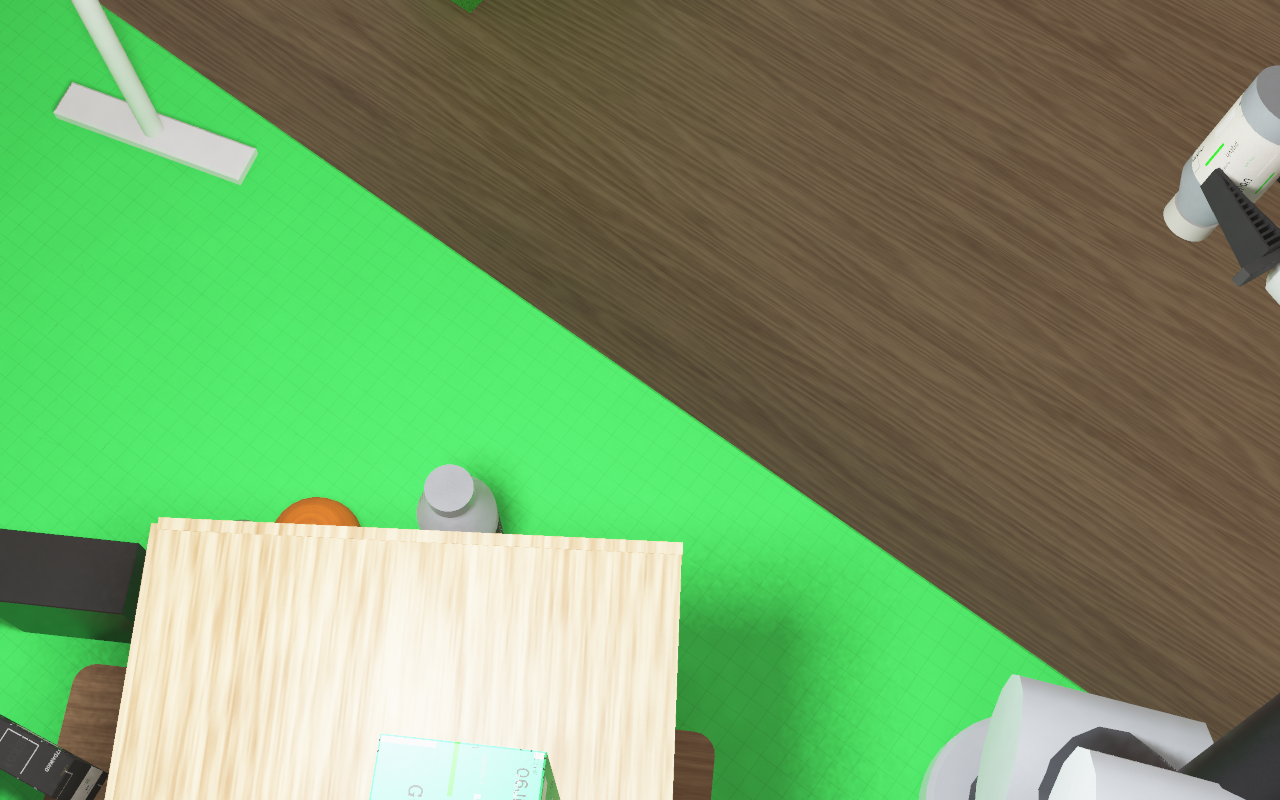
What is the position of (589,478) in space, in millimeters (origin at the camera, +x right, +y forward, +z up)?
(-36, 1095, -56)

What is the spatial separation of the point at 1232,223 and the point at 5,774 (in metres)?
0.839

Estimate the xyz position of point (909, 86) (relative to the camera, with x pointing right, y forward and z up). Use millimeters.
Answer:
(369, 2093, 429)

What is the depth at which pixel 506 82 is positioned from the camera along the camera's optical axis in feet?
6.843

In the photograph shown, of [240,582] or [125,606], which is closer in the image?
[240,582]

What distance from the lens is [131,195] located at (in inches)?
46.16

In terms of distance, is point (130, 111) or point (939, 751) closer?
point (939, 751)

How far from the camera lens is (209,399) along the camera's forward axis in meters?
1.113

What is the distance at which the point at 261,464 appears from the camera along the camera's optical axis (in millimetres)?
1095

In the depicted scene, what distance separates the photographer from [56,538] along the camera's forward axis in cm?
97.3

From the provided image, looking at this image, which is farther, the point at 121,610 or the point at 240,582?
the point at 121,610

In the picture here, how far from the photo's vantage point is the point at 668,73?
2.095m

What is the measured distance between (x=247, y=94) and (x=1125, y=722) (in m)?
1.596

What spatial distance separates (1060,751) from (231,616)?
1.425 ft

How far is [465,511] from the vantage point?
93.0 centimetres

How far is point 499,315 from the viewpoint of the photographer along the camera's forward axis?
114.0 centimetres

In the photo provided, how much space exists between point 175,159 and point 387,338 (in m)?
0.226
